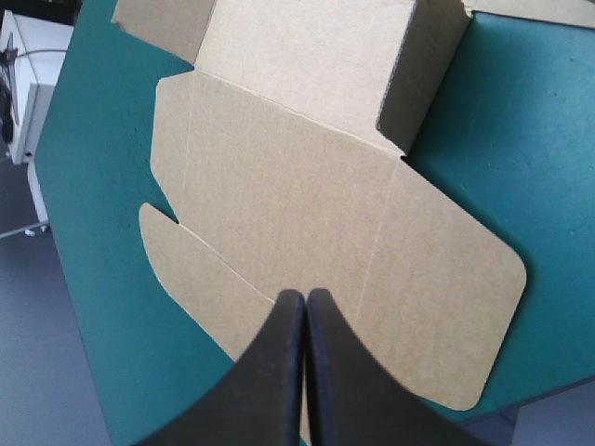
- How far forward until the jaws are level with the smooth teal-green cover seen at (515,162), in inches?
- 6.1 in.
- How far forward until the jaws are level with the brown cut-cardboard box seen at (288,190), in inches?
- 11.0 in.
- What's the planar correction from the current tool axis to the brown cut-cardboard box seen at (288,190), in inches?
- Left 0.4 in, down 2.4 in.
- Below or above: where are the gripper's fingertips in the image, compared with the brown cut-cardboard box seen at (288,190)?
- Below.
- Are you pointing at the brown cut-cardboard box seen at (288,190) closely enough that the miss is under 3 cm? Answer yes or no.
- No.
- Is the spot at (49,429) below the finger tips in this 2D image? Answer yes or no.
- Yes.
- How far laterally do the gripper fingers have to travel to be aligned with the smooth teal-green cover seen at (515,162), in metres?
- Right 0.124 m.
